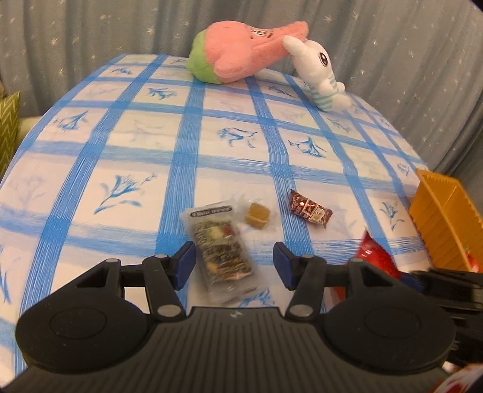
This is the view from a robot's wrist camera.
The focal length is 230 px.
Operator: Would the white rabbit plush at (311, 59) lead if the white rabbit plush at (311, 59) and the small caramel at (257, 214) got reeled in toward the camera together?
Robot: no
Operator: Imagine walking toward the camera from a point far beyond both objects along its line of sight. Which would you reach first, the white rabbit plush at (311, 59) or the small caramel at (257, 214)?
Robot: the white rabbit plush
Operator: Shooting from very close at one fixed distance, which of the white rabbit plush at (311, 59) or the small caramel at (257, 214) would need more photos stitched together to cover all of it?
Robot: the white rabbit plush
